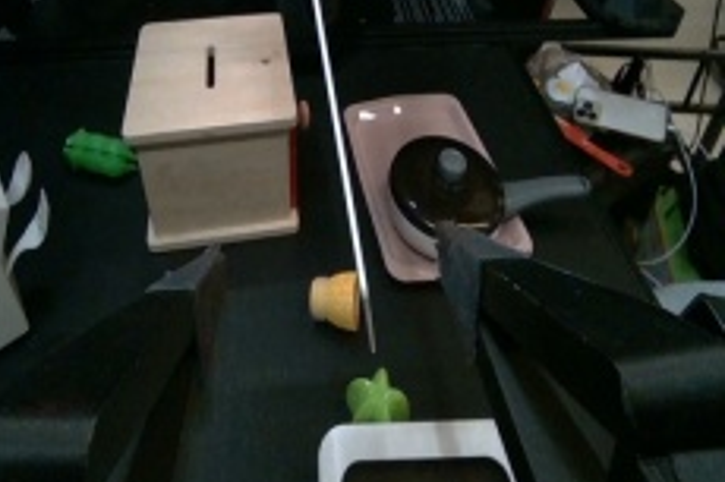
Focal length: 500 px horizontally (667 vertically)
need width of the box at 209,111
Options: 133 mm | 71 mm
133 mm
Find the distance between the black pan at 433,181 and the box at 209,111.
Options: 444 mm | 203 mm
203 mm
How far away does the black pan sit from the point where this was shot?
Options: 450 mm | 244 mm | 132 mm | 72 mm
450 mm
